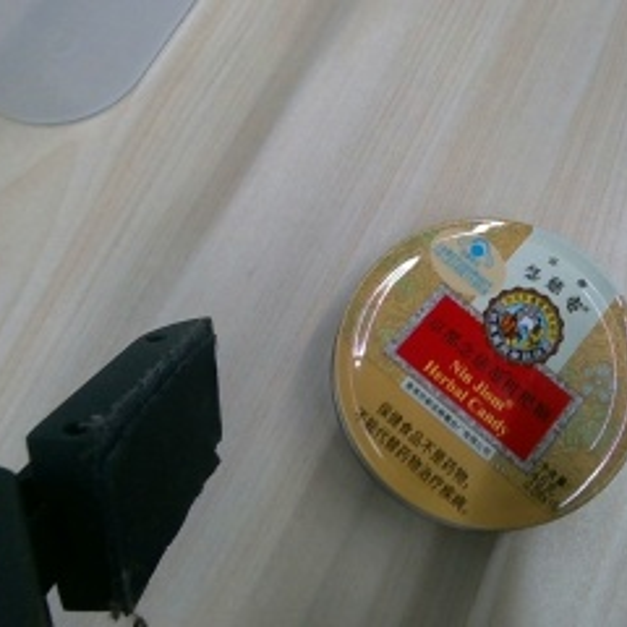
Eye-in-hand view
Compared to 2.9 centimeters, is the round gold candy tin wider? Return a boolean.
True

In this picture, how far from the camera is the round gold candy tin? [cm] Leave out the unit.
12.7

